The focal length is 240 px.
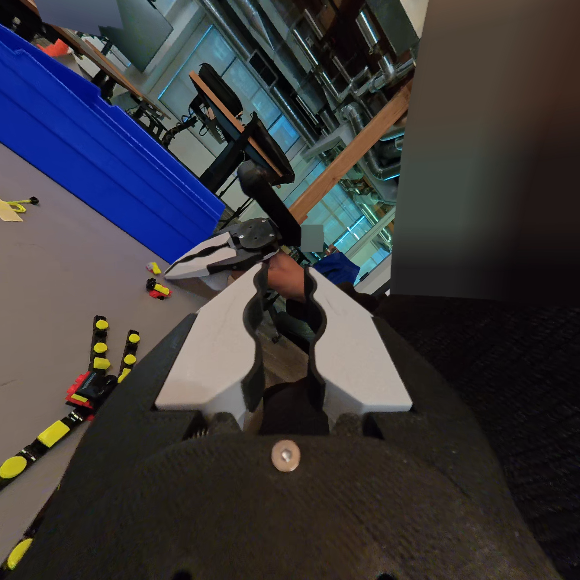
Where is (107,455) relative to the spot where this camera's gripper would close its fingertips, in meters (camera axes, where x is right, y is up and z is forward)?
(-0.040, -0.051, -0.099)

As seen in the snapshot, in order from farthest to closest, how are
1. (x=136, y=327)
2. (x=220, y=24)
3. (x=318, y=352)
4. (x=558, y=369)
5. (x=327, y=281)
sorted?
(x=220, y=24) → (x=136, y=327) → (x=558, y=369) → (x=327, y=281) → (x=318, y=352)

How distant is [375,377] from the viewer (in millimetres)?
71

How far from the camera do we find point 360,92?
10.436 feet

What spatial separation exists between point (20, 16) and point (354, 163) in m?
2.810

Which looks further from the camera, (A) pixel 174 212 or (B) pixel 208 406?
(A) pixel 174 212

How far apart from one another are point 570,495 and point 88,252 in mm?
400

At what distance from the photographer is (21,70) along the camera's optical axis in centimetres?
25.3

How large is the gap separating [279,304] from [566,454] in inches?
135.49

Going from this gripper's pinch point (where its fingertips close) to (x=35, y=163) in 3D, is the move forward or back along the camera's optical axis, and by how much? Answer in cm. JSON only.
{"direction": "forward", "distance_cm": 14.1}

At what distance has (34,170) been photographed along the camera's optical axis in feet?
0.957

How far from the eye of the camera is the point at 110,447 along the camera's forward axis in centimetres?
5.5

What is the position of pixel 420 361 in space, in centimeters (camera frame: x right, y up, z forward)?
(4.1, -2.2, 7.6)

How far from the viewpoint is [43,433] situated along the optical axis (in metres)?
0.122

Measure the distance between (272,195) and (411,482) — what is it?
27.8 cm

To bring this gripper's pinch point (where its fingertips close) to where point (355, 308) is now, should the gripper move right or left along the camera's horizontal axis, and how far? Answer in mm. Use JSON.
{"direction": "right", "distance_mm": 26}

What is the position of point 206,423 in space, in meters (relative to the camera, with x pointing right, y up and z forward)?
(-0.022, -0.035, 0.063)

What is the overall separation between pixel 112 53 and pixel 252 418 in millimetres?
7384

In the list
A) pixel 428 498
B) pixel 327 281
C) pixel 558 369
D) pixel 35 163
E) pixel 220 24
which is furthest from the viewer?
pixel 220 24

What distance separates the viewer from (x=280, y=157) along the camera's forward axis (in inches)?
58.30

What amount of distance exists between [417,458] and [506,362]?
0.168 meters

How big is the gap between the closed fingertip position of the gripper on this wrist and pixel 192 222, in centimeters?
25.0

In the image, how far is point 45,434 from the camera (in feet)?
0.401

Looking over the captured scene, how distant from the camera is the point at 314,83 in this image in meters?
4.293

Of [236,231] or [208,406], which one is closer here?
[208,406]

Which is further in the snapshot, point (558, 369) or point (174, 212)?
point (174, 212)

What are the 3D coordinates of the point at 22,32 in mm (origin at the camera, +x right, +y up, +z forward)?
(-2135, 2060, 1944)
